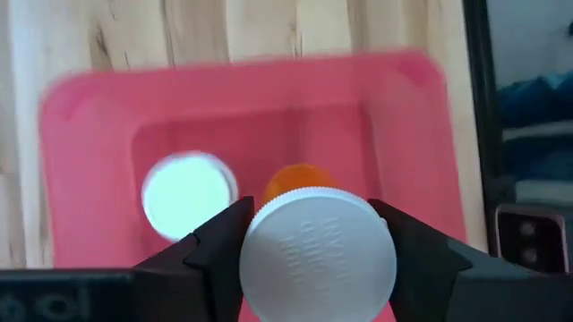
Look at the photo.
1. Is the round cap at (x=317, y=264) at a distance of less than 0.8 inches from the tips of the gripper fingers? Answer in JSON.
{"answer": false}
